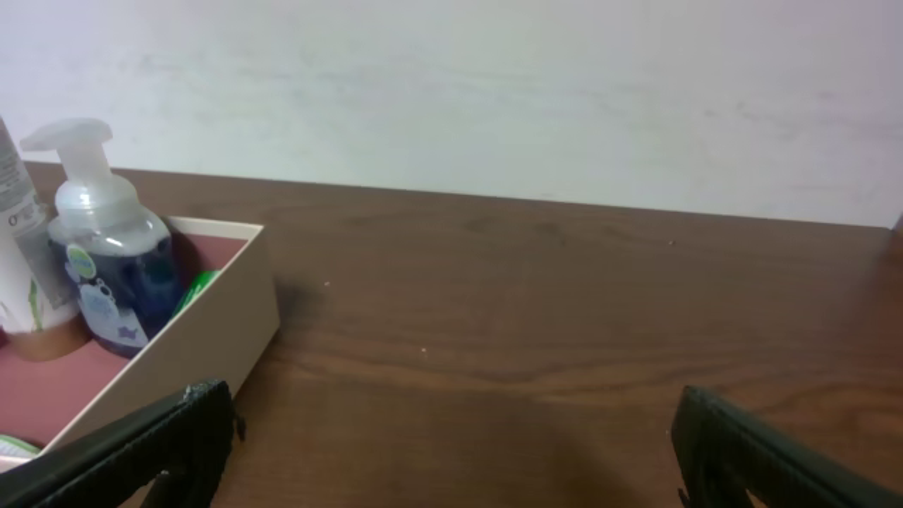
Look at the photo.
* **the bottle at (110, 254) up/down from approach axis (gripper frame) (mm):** 44 down
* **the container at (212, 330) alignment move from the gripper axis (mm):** 139 to the left; 82 down
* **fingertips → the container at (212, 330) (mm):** 221
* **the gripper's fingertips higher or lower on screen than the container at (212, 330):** lower
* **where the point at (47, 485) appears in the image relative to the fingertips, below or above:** below
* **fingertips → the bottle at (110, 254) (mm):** 273
